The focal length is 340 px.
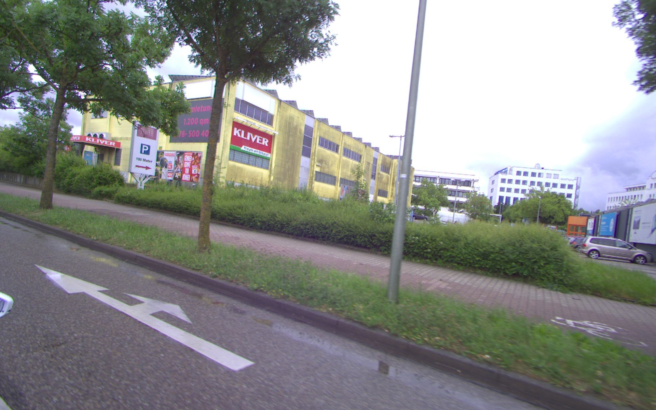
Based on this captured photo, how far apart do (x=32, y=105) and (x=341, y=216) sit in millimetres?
17109

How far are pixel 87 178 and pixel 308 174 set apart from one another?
961 inches

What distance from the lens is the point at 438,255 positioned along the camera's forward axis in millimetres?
10474

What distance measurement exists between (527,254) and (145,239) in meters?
10.2

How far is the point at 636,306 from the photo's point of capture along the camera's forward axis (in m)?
7.74

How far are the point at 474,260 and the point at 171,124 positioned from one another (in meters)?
13.4

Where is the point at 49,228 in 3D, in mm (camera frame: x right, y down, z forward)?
(-7934, 376, 9554)

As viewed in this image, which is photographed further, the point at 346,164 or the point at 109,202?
the point at 346,164

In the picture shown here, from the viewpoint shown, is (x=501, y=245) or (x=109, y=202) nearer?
(x=501, y=245)

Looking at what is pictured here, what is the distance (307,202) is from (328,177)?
30.7m

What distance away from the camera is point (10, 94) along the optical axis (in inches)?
643

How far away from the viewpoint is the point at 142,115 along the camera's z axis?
41.5ft

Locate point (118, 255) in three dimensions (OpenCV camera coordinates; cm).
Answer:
(-475, 88, 758)

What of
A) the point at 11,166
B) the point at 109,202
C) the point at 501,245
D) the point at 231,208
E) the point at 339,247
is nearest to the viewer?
the point at 501,245

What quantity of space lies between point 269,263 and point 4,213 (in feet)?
36.2

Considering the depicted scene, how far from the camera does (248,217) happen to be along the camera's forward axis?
1453 cm

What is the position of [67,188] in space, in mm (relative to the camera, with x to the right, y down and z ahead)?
(-18283, -1713, 23490)

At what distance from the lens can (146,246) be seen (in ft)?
25.5

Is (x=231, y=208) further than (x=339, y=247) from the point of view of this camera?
Yes

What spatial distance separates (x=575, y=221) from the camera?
198ft

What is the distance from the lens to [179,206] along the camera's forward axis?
17126 millimetres

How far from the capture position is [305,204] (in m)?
14.6

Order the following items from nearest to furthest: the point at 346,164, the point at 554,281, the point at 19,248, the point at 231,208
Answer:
the point at 19,248 → the point at 554,281 → the point at 231,208 → the point at 346,164
